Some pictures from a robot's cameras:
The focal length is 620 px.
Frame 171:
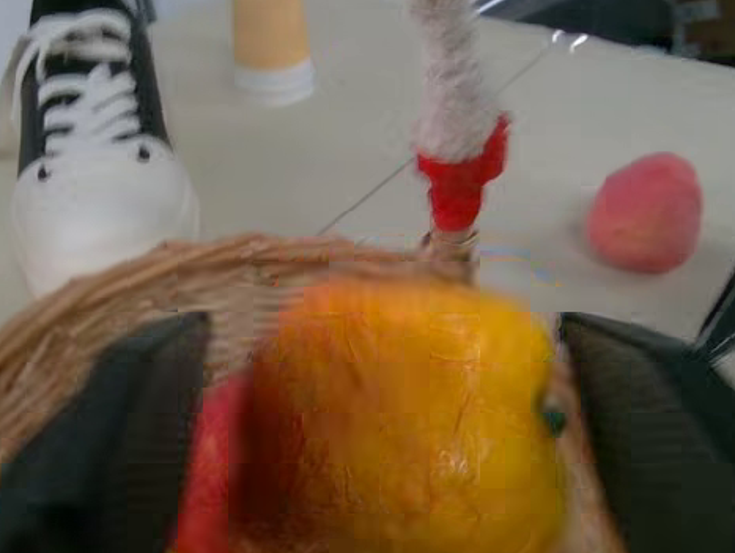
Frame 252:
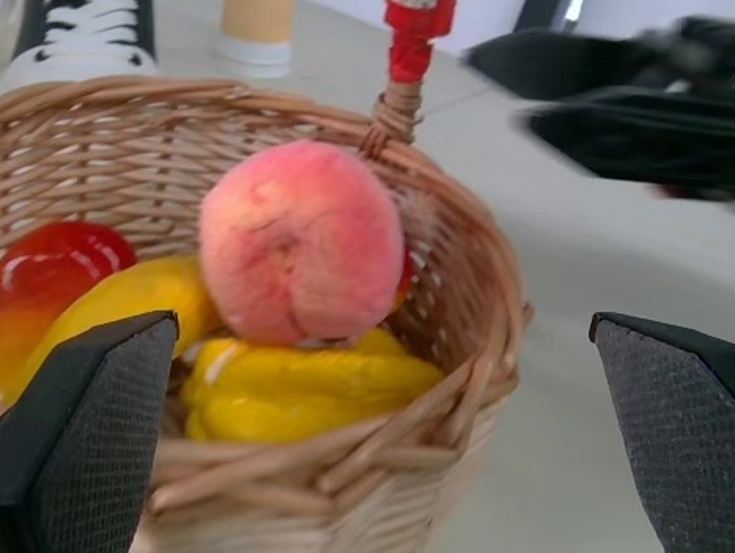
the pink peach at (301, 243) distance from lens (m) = 0.181
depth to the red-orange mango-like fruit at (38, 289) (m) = 0.202
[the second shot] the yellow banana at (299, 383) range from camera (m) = 0.187
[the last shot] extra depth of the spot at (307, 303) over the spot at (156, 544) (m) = 0.068
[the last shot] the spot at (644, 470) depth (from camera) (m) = 0.091
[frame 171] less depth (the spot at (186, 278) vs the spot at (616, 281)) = spot at (186, 278)
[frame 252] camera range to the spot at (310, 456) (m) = 0.116
